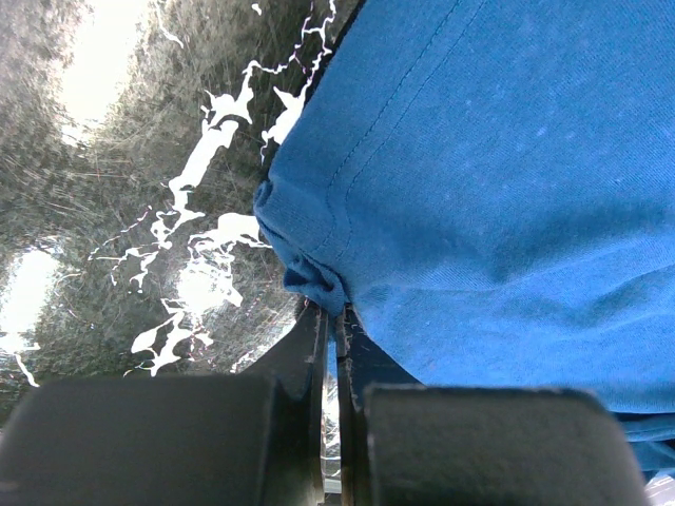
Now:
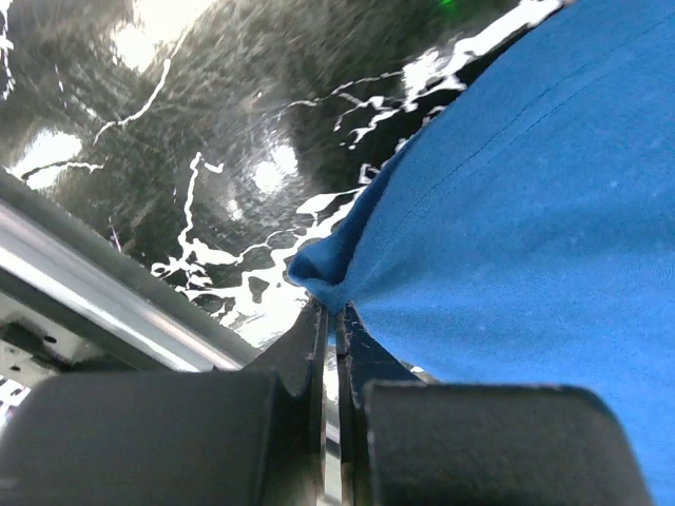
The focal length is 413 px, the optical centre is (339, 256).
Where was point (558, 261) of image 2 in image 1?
[402, 306]
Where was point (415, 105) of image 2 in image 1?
[170, 242]
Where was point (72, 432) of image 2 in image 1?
on the gripper
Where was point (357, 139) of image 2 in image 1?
[140, 284]
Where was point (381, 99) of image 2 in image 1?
[135, 249]
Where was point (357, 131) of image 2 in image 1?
[134, 278]
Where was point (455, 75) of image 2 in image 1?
[187, 208]
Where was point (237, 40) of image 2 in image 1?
out of view
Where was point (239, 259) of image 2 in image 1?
hidden
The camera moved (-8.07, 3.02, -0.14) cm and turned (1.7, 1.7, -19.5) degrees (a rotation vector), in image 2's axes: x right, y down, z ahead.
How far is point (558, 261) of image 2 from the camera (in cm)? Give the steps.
Match in image 1: (402, 306)
Lens distortion: small
With the camera's turn undone = (402, 306) rotated by (-1.7, -1.7, 19.5) degrees = (368, 334)
Disparity in x = 368 - 558 = -190 px
Pixels from centre = 368 - 339 = 29 px
Depth = (focal length · move right - pixels from centre · move ahead) / disparity = (413 · (-8.07) - 29 · (-0.14)) / (-190) = (-3332.91 - (-4.06)) / (-190) = -3328.85 / (-190) = 17.5 cm
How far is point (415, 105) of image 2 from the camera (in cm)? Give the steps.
Match in image 1: (170, 242)
Lens distortion: small
With the camera's turn undone = (170, 242) rotated by (-1.7, -1.7, 19.5) degrees = (169, 196)
Disparity in x = 169 - 415 = -246 px
Pixels from centre = 169 - 339 = -170 px
Depth = (focal length · move right - pixels from centre · move ahead) / disparity = (413 · (-8.07) - (-170) · (-0.14)) / (-246) = (-3332.91 - 23.8) / (-246) = -3356.71 / (-246) = 13.6 cm
